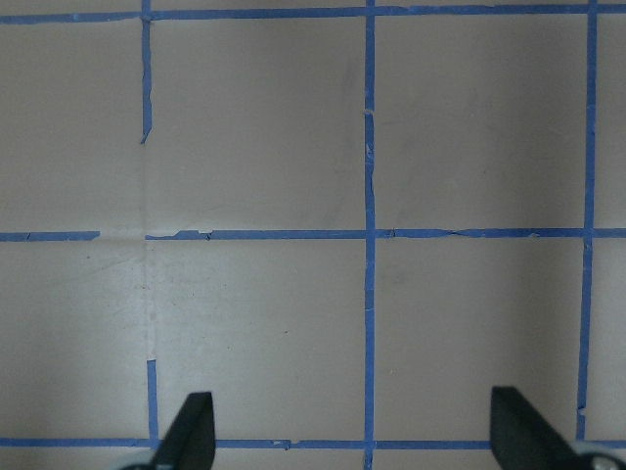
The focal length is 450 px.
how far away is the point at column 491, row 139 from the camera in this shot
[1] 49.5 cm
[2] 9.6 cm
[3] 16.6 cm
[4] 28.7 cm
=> [1] 49.5 cm
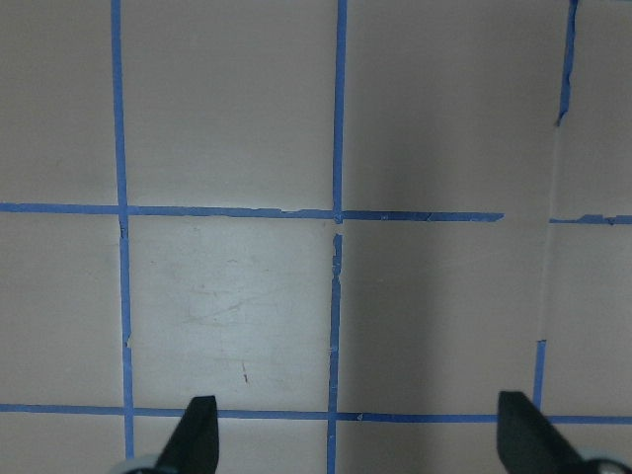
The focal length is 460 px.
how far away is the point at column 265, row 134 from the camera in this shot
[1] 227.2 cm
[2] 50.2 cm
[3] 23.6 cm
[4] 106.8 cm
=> [2] 50.2 cm
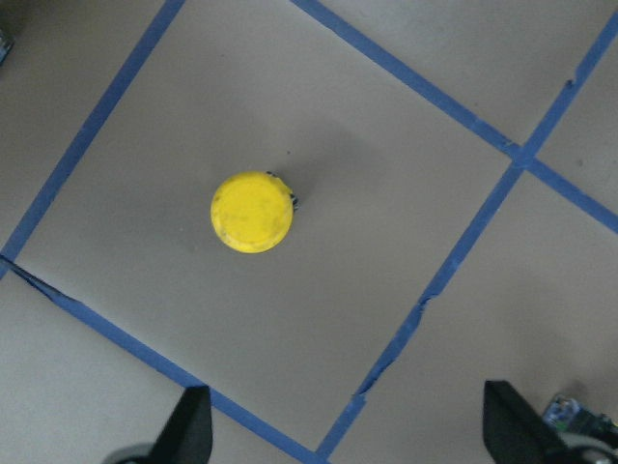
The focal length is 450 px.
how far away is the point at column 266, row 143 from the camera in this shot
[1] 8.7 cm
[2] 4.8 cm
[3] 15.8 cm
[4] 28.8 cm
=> [4] 28.8 cm
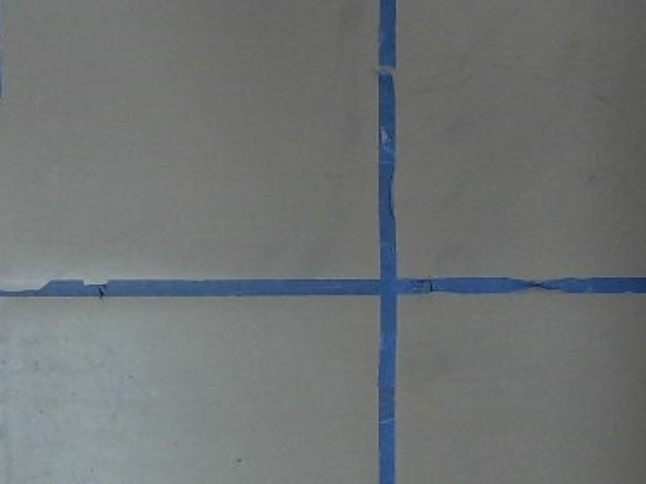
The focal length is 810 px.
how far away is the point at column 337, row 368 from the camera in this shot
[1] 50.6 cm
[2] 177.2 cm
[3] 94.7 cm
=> [1] 50.6 cm
